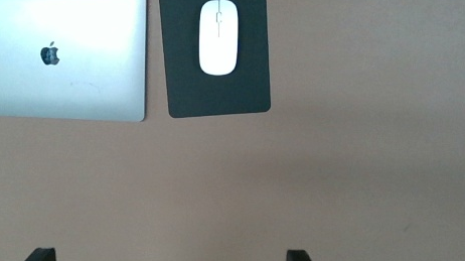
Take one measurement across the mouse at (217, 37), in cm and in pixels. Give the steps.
Physical size ≈ 5.8 cm
Opposite edges: (199, 37), (238, 37)
Apparent size = 238 - 199 = 39 px
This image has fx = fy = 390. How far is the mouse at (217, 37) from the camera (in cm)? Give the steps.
Distance = focal length * physical size / apparent size = 390 * 5.8 / 39 = 58.0 cm
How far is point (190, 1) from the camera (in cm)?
60.1
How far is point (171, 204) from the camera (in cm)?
66.3
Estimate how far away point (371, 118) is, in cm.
62.6
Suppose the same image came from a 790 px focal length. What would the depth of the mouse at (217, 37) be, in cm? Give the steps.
Distance = focal length * physical size / apparent size = 790 * 5.8 / 39 = 117.5 cm
